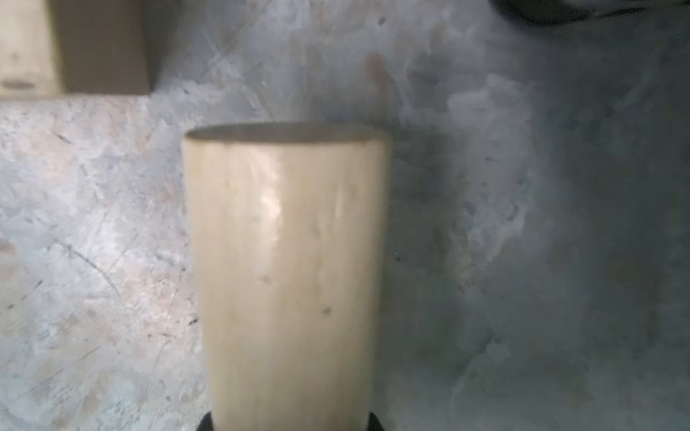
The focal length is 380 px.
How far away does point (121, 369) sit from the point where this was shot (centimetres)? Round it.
11 centimetres from the camera.
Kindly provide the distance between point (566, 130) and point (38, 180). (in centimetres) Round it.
Roughly 14 centimetres in a straight line.
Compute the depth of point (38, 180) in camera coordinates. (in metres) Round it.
Somewhere near 0.09 metres.
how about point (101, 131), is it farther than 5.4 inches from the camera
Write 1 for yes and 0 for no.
0
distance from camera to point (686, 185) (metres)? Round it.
0.12 metres from the camera.
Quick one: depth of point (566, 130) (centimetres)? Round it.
Somewhere near 11 centimetres.
